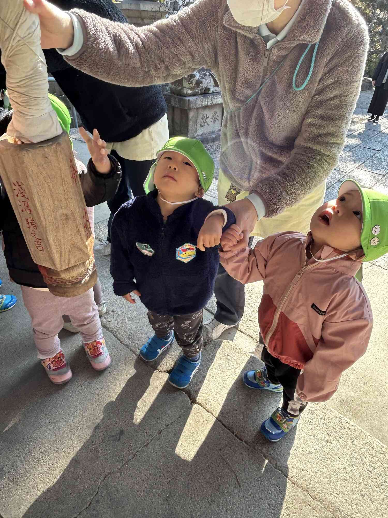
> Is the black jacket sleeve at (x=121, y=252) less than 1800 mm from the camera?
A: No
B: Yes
B
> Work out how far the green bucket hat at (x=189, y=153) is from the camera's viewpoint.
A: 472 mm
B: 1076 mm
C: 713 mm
B
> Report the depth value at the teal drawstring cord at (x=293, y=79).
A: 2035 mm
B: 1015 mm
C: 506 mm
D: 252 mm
B
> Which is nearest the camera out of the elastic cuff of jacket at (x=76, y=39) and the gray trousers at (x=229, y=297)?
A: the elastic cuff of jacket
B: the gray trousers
A
